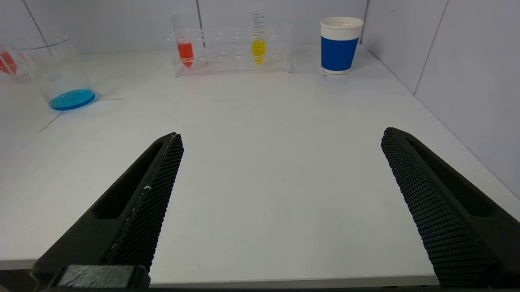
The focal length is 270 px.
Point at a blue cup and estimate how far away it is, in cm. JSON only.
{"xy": [342, 28], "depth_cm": 45.5}
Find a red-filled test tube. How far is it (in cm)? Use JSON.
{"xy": [185, 48], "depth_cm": 51.6}
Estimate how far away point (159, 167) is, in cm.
9.9
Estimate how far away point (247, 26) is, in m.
0.648
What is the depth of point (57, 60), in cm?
39.9
